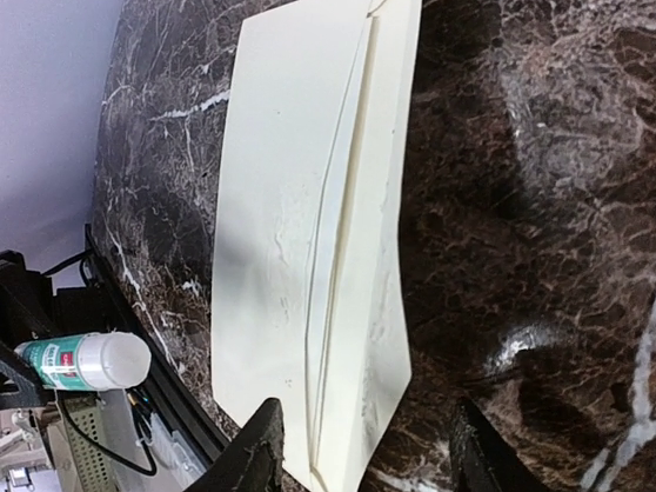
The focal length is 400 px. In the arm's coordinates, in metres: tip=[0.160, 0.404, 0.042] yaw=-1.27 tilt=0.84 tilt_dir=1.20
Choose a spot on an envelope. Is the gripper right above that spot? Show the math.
Envelope: at (309, 333)
Going straight down, the gripper lands at: (435, 379)
Offset right in the picture ≈ -0.053 m
Offset up in the picture ≈ 0.007 m
Picture right, in the arm's axes = (cos(yaw), sin(yaw)) = (cos(-1.27), sin(-1.27)) = (0.296, -0.955)
Picture up, in the arm's axes = (-sin(yaw), cos(yaw)) = (0.955, 0.296)
Move = offset right * picture right + offset up * picture up = -0.053 * (0.296, -0.955) + 0.007 * (0.955, 0.296) = (-0.009, 0.053) m
New position = tip + move = (0.160, 0.404) + (-0.009, 0.053) = (0.151, 0.457) m
Distance to move = sqrt((-0.009)^2 + 0.053^2) = 0.054 m
Lined up (within 0.02 m)? 0.054 >= 0.02, so no
